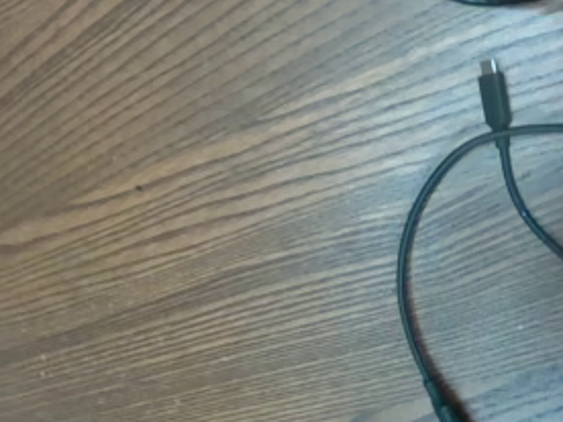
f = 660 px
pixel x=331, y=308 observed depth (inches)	13.7
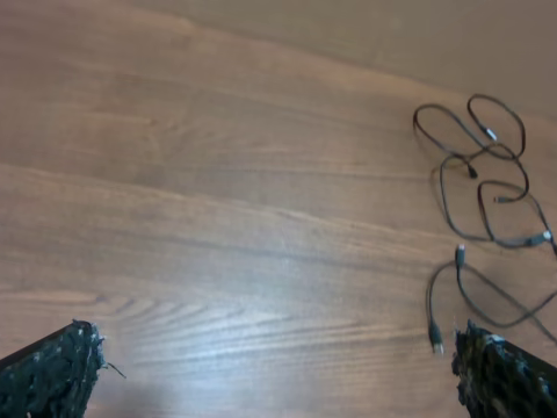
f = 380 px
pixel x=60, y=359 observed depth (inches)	3.2
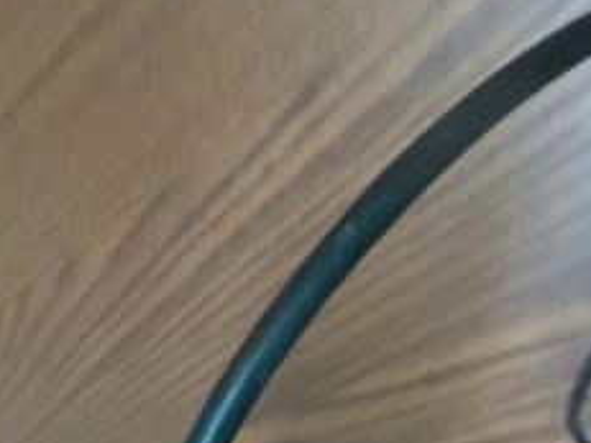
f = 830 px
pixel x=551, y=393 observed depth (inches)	12.6
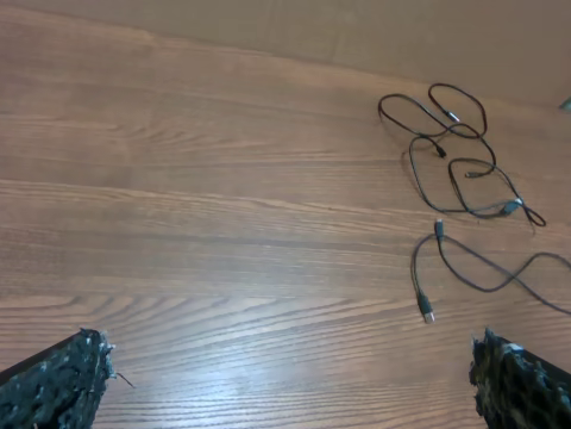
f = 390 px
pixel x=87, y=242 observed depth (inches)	20.0
